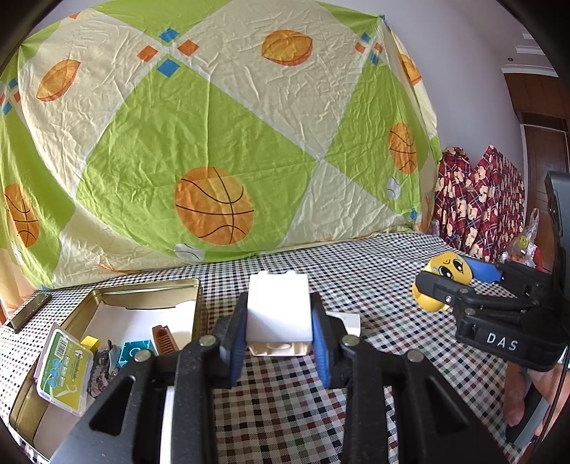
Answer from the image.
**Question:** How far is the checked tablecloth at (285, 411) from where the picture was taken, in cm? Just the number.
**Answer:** 14.7

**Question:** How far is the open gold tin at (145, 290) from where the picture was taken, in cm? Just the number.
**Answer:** 28.1

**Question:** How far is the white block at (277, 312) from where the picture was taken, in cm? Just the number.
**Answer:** 10.1

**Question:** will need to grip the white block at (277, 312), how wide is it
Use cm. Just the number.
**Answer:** 3.1

